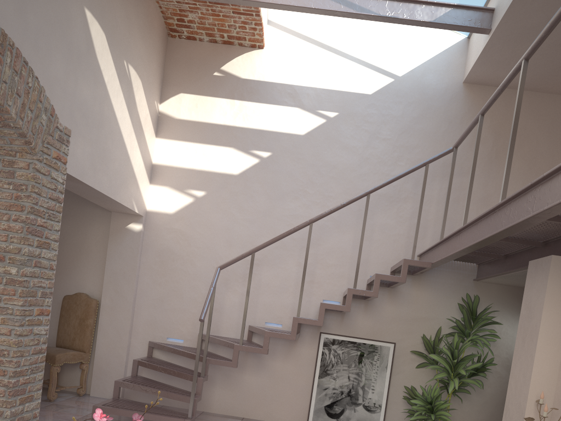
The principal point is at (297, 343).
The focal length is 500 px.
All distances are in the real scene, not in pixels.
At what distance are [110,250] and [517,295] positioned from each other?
4.86 m

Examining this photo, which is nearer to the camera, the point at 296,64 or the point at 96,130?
the point at 96,130

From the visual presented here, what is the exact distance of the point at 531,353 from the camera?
3.67 m

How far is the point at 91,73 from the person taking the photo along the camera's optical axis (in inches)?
169

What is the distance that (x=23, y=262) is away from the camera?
3.73m

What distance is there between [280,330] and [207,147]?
7.77 ft

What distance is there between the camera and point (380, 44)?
5.77m

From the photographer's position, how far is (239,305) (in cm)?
600

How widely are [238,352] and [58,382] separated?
8.58ft

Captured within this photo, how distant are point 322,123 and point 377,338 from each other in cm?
262

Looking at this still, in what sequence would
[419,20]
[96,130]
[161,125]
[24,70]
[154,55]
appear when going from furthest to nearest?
1. [161,125]
2. [154,55]
3. [419,20]
4. [96,130]
5. [24,70]

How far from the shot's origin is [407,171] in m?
4.93

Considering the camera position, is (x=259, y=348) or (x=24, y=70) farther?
(x=259, y=348)

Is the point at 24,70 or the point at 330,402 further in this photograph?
the point at 330,402

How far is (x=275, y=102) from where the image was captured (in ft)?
19.2

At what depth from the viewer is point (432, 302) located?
19.3 ft

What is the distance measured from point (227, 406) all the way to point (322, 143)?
3.34 meters

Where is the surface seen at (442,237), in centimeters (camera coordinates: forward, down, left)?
(489, -104, -143)

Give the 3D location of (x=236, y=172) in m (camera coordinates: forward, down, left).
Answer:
(5.93, -2.03, 0.72)

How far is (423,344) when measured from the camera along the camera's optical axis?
19.4 feet

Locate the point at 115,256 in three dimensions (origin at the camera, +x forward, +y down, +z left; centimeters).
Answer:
(596, -104, 218)

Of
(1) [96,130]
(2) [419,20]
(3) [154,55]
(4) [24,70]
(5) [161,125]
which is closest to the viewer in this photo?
(4) [24,70]

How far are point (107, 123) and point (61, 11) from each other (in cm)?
104
